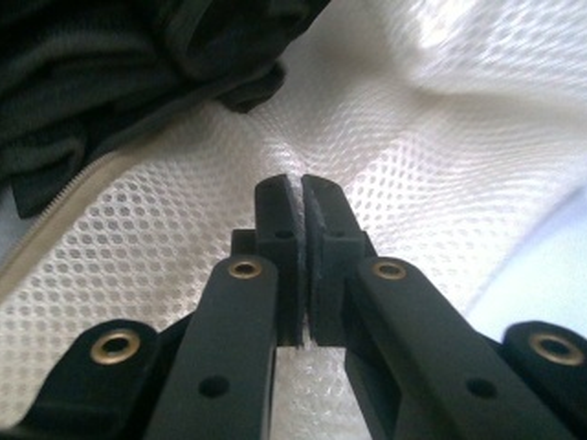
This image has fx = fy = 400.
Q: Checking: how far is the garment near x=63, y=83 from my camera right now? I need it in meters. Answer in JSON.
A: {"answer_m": 0.111}
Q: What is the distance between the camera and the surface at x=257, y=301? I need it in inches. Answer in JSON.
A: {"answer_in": 2.7}
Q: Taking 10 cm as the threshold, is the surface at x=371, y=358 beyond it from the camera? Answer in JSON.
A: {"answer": false}
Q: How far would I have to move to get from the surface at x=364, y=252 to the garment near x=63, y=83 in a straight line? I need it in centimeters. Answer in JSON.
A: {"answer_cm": 9.8}
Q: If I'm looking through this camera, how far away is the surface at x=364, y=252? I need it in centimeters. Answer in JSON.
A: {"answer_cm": 8.4}
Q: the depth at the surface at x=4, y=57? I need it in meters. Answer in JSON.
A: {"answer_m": 0.102}
